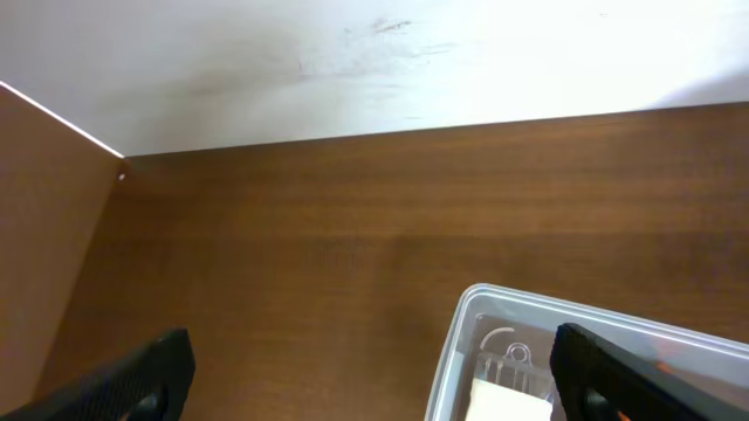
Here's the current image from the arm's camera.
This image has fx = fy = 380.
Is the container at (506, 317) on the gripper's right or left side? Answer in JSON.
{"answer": "right"}
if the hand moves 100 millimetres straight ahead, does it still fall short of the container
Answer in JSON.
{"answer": true}
